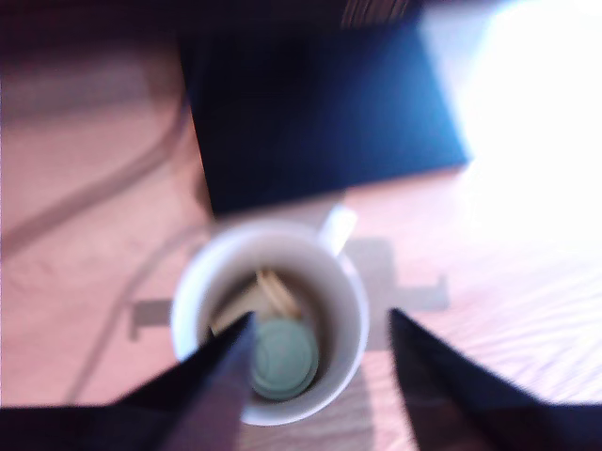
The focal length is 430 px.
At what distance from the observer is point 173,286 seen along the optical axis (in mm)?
279

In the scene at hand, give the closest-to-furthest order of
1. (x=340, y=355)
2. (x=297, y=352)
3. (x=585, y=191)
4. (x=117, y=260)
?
(x=340, y=355) < (x=297, y=352) < (x=117, y=260) < (x=585, y=191)

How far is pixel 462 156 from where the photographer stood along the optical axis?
327mm

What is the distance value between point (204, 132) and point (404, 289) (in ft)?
0.597

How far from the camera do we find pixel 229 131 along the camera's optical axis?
31.5 cm

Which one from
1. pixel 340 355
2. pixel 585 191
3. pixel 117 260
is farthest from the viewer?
pixel 585 191

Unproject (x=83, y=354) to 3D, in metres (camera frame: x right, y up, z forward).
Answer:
(-0.131, -0.078, 0.260)

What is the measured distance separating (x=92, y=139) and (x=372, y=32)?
237 millimetres

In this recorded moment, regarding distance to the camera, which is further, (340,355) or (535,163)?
(535,163)

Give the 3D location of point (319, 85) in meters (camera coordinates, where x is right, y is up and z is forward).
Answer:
(0.015, 0.110, 0.335)

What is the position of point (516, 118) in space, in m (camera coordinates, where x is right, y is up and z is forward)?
(0.175, 0.087, 0.347)

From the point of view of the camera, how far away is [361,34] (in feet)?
1.168

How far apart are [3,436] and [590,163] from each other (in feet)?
1.298

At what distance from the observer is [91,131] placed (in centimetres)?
31.3

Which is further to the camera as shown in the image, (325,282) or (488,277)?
(488,277)

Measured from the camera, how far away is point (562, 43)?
38.1cm

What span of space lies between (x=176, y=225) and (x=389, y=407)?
181 millimetres

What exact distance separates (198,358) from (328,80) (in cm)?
28.3

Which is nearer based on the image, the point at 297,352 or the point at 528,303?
the point at 297,352

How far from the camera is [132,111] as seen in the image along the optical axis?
322mm

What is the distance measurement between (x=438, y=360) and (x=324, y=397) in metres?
0.104

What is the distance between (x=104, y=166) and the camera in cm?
30.4

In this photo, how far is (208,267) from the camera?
20.4 cm
